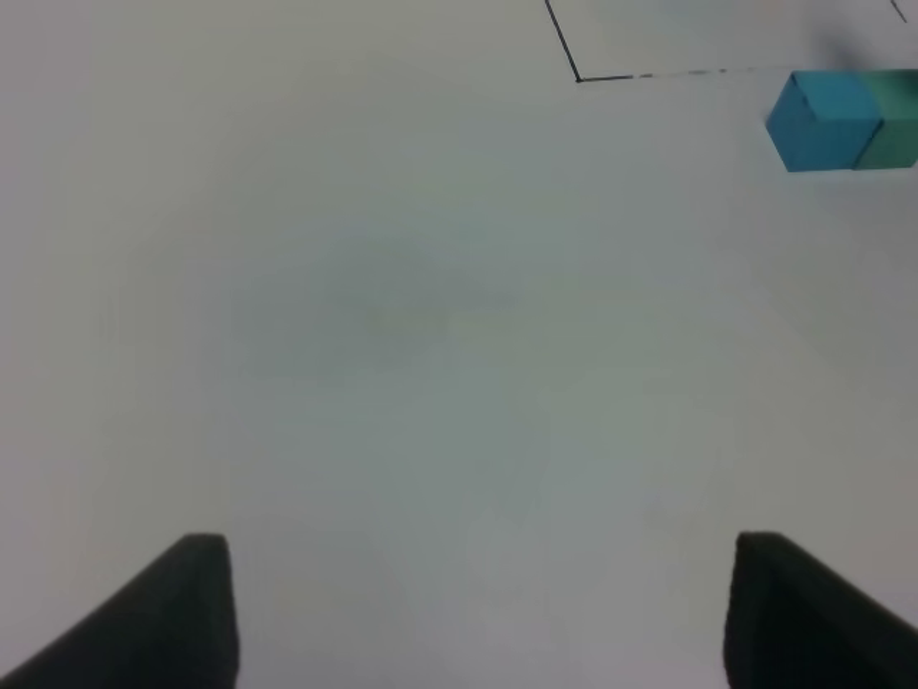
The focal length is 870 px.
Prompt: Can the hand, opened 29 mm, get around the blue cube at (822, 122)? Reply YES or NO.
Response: NO

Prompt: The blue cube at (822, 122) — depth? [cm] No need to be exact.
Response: 44 cm

